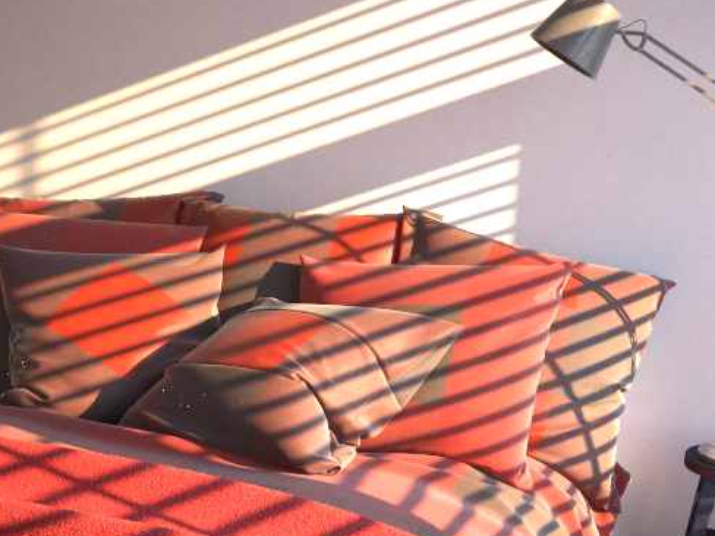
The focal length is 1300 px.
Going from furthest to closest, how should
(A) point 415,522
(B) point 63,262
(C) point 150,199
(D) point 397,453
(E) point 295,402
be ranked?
(C) point 150,199, (B) point 63,262, (D) point 397,453, (E) point 295,402, (A) point 415,522

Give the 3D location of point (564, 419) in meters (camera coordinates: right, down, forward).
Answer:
(0.52, 0.38, 3.24)

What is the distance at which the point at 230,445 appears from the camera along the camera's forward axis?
9.41 ft

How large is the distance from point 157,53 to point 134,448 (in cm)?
155

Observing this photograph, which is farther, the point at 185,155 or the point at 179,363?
the point at 185,155

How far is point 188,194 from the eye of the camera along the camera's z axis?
3.89 meters

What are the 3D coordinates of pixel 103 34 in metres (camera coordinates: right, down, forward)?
(-0.78, -0.71, 4.10)

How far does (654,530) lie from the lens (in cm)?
373

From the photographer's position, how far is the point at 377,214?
3.69 m

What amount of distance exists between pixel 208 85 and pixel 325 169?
446mm

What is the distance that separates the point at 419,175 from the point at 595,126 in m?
0.53

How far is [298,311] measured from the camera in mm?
3102

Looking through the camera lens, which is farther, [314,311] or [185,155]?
[185,155]

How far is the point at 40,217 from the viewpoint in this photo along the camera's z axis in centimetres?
367

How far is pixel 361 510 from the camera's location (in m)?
2.55

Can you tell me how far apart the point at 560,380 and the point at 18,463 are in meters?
1.44

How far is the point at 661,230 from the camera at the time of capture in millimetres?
3641

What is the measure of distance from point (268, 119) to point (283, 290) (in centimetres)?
67

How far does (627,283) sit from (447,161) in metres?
0.66

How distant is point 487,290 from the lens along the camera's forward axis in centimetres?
320

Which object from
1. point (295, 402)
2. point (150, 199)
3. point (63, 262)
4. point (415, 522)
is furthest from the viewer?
point (150, 199)

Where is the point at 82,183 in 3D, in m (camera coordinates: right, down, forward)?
(-0.87, -0.26, 4.17)

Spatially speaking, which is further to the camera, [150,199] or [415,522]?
[150,199]
